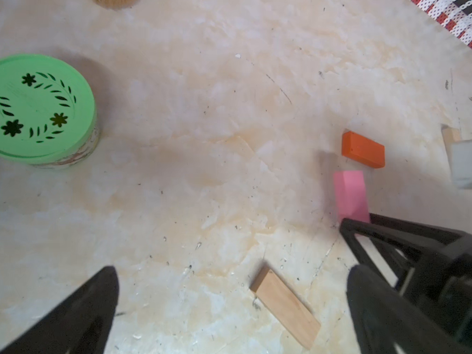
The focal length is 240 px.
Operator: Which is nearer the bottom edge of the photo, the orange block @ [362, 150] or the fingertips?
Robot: The fingertips are closer to the bottom edge than the orange block @ [362, 150].
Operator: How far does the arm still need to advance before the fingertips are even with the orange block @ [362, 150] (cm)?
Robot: 20.7 cm ahead.
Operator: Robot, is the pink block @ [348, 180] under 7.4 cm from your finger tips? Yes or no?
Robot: no
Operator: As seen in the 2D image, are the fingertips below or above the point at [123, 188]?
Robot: In the 2D image, the fingertips are below the point at [123, 188].
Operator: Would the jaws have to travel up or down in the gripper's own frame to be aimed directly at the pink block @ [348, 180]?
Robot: The gripper should go down.
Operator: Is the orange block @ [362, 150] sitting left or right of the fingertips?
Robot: Right, judging by the image.
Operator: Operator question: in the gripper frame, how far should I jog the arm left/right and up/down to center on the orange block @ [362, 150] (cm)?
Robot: Move 16.9 cm right and 5.4 cm down.
